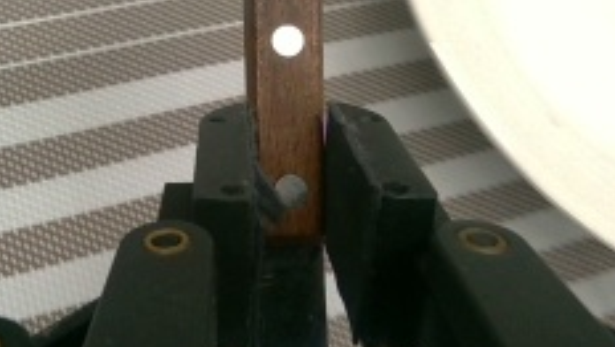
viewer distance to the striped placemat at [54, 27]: 15.8 centimeters
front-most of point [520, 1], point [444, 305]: Point [444, 305]
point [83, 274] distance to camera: 14.3 centimeters
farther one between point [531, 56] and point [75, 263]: Point [531, 56]
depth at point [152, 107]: 16.1 centimeters
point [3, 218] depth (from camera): 14.1 centimeters
